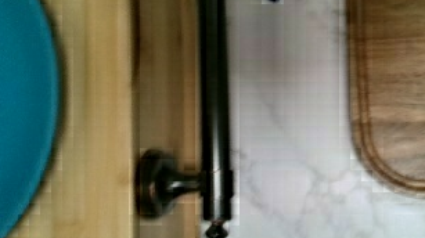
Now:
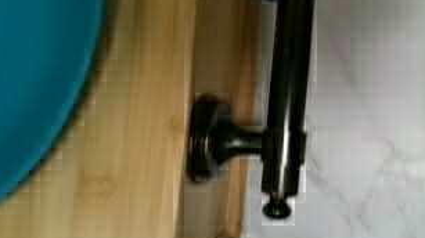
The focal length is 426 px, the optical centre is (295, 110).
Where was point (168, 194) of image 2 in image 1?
[122, 231]
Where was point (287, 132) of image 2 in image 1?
[217, 172]
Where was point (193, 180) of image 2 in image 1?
[146, 218]
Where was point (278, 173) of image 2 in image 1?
[213, 205]
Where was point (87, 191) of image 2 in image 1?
[62, 235]
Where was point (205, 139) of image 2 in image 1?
[150, 185]
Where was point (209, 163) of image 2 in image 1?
[156, 203]
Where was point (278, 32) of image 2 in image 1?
[203, 96]
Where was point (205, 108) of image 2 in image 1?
[148, 163]
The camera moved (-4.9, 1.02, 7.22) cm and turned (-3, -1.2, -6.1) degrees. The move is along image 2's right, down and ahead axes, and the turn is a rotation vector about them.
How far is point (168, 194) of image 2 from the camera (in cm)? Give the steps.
Match in image 1: (122, 231)
Lens distortion: small
Without the rotation = (122, 231) rotated by (3, 1.2, 6.1) degrees = (124, 188)
Parallax in x = 124 - 168 = -44 px
Pixels from centre = 124 - 295 = -171 px
Depth = (focal length * move right - pixels from centre * move ahead) / parallax = (426 * (-4.9) - (-171) * 7.22) / (-44) = (-2087.4 - (-1234.62)) / (-44) = -852.78 / (-44) = 19.4 cm
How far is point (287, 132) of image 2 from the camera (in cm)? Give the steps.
Match in image 1: (217, 172)
Lens distortion: small
Without the rotation = (217, 172) rotated by (3, 1.2, 6.1) degrees = (222, 141)
Parallax in x = 222 - 287 = -65 px
Pixels from centre = 222 - 295 = -73 px
Depth = (focal length * move right - pixels from centre * move ahead) / parallax = (426 * (-4.9) - (-73) * 7.22) / (-65) = (-2087.4 - (-527.06)) / (-65) = -1560.34 / (-65) = 24.0 cm
